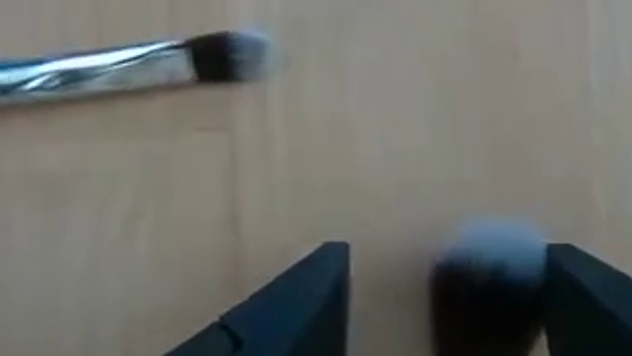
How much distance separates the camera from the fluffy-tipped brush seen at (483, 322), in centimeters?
Somewhere near 10.3 cm.
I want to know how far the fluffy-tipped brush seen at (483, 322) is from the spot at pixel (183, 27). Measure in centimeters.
My estimate is 7.2 cm.
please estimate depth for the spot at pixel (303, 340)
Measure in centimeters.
Around 7.4 cm.
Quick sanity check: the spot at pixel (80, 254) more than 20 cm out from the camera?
No.
